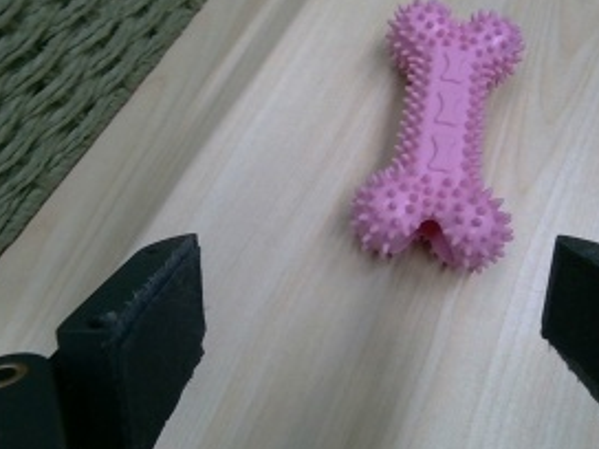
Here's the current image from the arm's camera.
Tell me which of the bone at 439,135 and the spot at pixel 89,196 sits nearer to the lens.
I'd say the bone at 439,135.

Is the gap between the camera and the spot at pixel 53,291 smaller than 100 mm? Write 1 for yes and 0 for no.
0

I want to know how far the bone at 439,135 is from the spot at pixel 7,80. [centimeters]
Looks like 14.7 cm.

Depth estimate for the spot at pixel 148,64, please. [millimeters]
Roughly 219 mm from the viewpoint.

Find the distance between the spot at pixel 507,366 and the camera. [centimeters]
It's roughly 17.1 cm from the lens.

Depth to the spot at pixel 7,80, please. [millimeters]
Depth: 161 mm.

